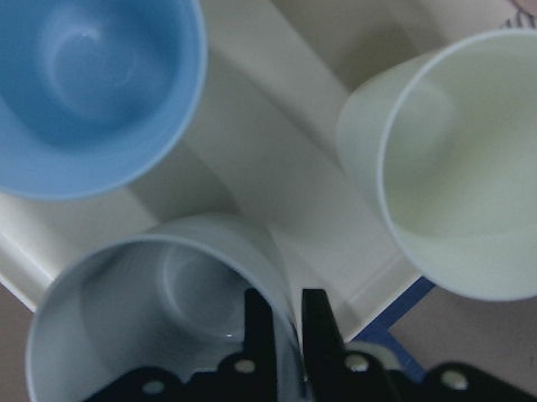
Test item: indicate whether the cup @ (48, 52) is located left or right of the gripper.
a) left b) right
a) left
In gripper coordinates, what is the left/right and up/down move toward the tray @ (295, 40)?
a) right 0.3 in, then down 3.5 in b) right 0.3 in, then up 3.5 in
b) right 0.3 in, then up 3.5 in
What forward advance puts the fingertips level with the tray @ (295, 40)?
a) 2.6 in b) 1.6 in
a) 2.6 in
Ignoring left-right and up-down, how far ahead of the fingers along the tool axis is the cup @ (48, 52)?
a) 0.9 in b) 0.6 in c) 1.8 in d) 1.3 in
c) 1.8 in
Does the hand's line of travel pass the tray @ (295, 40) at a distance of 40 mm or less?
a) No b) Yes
a) No
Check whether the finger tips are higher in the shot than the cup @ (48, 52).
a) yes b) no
b) no
